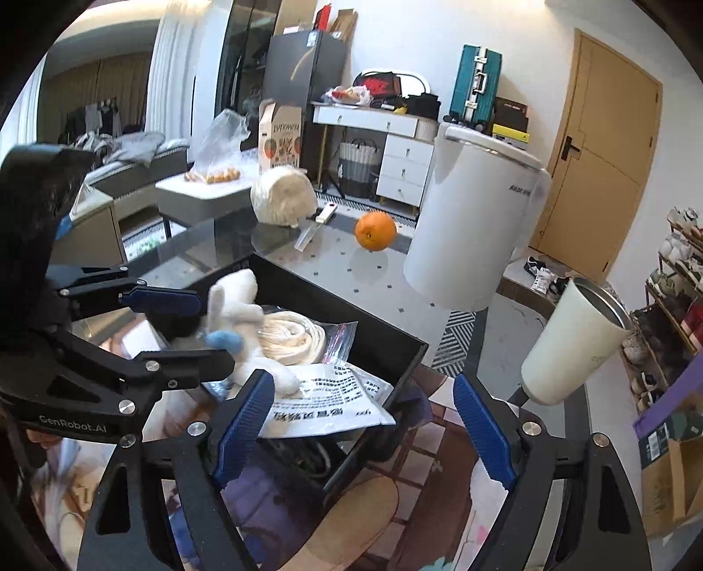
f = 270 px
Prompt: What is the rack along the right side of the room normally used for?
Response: Storing shoes

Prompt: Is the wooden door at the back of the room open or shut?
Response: Shut

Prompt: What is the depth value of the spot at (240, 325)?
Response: 15.6 centimeters.

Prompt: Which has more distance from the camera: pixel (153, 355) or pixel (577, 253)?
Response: Pixel (577, 253).

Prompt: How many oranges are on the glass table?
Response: There is one orange.

